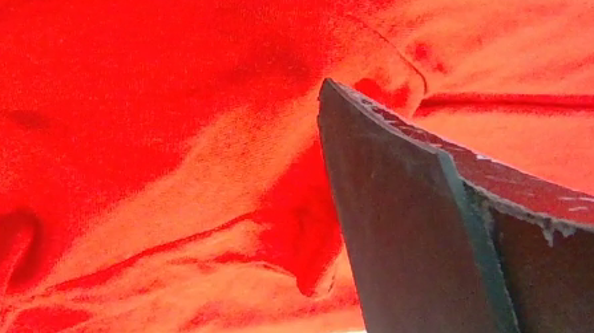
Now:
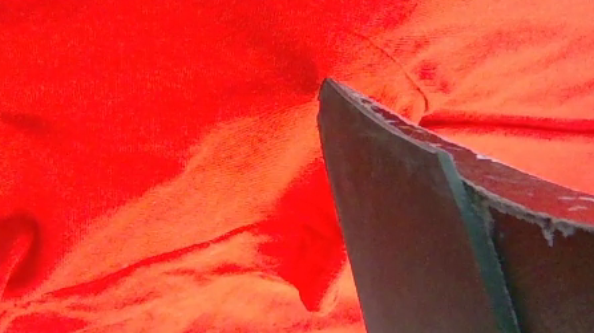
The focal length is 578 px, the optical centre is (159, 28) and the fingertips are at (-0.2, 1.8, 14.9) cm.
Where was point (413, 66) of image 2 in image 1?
[408, 47]
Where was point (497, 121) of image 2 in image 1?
[497, 99]
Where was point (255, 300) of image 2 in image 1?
[260, 286]
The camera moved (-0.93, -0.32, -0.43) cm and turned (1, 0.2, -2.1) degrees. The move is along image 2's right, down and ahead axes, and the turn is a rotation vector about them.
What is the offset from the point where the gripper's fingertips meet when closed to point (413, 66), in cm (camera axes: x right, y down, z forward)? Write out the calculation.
Match in image 1: (408, 47)
Lens distortion: small
With the camera's turn undone = (408, 47) rotated by (-1, -0.2, 2.1) degrees = (405, 66)
Parallax in x = 405 − 413 = -8 px, too small to triangulate
Depth by eye ≈ 19.2 cm
Right of the camera = (x − centre x) × depth ÷ focal length = (413 − 159) × 19.2 ÷ 578 = 8.4 cm
Down from the camera = (y − centre y) × depth ÷ focal length = (66 − 28) × 19.2 ÷ 578 = 1.3 cm
Offset = (right, down, depth) − fingertips = (8.4, 1.3, 19.2) − (-0.2, 1.8, 14.9) = (8.6, -0.5, 4.3) cm
Between the fingers? no
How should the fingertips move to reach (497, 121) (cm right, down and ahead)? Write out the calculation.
Match in image 1: (497, 99)
Lens distortion: small
With the camera's turn undone = (497, 99) rotated by (-1, -0.2, 2.1) degrees = (492, 121)
Parallax in x = 492 − 497 = -5 px, too small to triangulate
Depth by eye ≈ 21.6 cm
Right of the camera ≈ 12.8 cm
Down from the camera ≈ 3.5 cm
Offset = (right, down, depth) − fingertips = (12.8, 3.5, 21.6) − (-0.2, 1.8, 14.9) = (13.0, 1.7, 6.7) cm
Between the fingers? no
